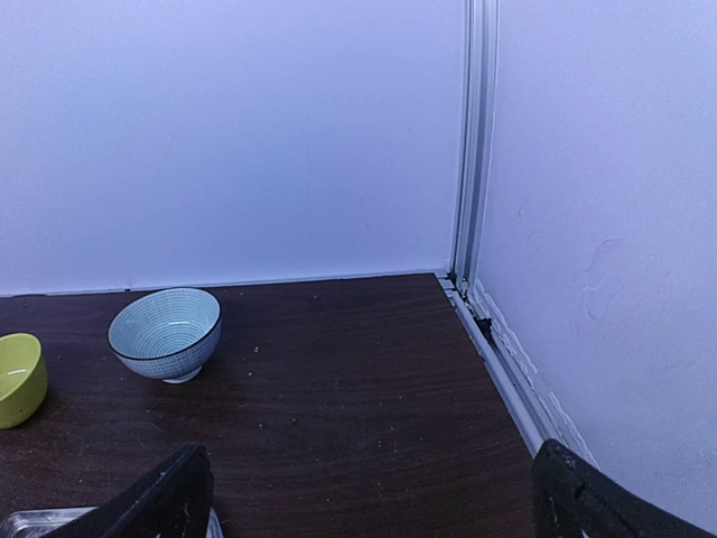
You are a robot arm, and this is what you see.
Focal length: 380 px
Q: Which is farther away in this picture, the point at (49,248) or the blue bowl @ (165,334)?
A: The more distant is the point at (49,248).
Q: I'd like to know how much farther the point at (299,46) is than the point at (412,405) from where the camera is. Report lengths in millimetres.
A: It's 74 millimetres deeper.
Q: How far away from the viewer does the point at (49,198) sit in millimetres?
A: Its depth is about 403 millimetres.
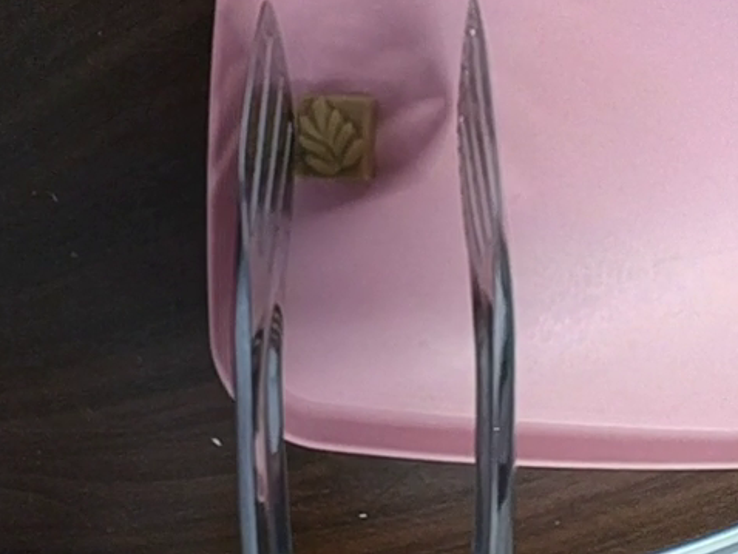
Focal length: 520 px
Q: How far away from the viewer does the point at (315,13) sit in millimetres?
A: Its depth is about 129 millimetres.
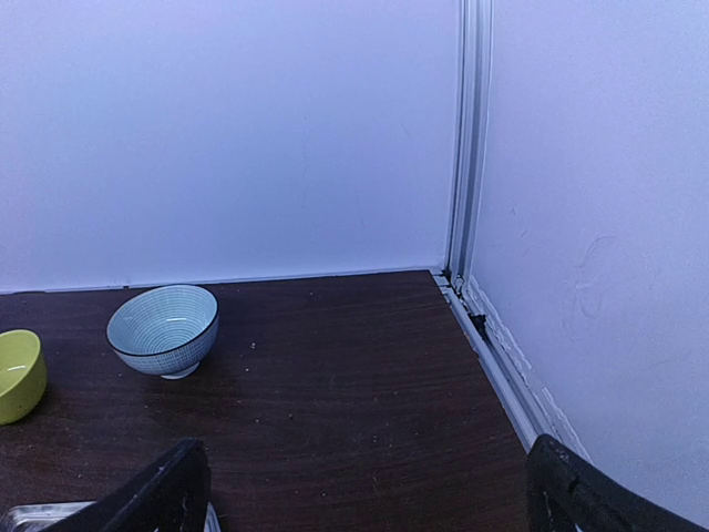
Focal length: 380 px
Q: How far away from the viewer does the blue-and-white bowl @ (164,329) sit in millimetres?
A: Its depth is about 342 millimetres.
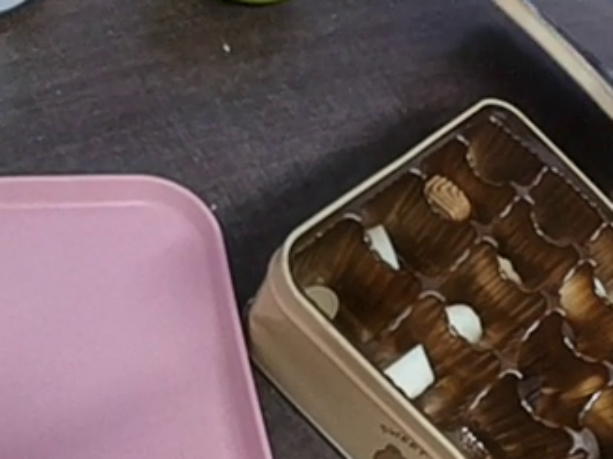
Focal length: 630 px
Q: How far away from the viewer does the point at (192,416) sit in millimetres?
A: Its depth is about 231 millimetres.
